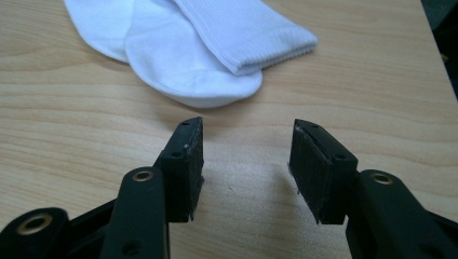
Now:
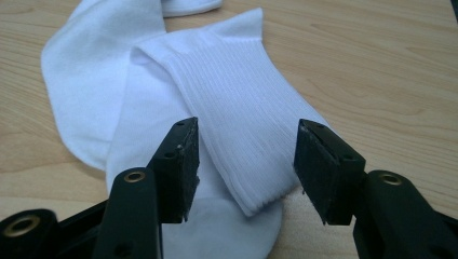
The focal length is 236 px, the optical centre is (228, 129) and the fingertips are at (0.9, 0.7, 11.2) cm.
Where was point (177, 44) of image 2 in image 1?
out of view
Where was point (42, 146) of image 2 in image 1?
[69, 54]
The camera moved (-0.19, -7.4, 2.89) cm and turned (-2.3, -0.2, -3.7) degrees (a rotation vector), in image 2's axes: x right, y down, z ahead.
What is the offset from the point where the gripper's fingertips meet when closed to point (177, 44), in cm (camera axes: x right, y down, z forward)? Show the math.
Match in image 1: out of view, so can't triangulate
Depth ≈ 15.8 cm
Right of the camera = (x - centre x) · depth / focal length = (177 - 228) · 15.8 / 236 = -3.4 cm
Down from the camera = (y - centre y) · depth / focal length = (44 - 129) · 15.8 / 236 = -5.7 cm
Offset = (right, down, depth) - fingertips = (-3.4, -5.7, 15.8) - (0.9, 0.7, 11.2) = (-4.3, -6.4, 4.6) cm
Between the fingers? no
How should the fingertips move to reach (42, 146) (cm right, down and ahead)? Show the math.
Match in image 1: (69, 54)
Lens distortion: small
With the camera's turn undone = (69, 54) rotated by (2.3, 0.2, 3.7) degrees = (73, 33)
Disparity in y = 33 - 146 = -113 px
Pixels from centre = 33 - 129 = -96 px
Depth = (focal length · move down - pixels from centre · move ahead) / disparity = (236 · (-7.4) - (-96) · 2.89) / (-113) = (-1746.4 - (-277.44)) / (-113) = -1468.96 / (-113) = 13.0 cm
Right of the camera ≈ -10.4 cm
Down from the camera ≈ 0.9 cm
Offset = (right, down, depth) - fingertips = (-10.4, 0.9, 13.0) - (0.9, 0.7, 11.2) = (-11.3, 0.2, 1.8) cm
Between the fingers? no
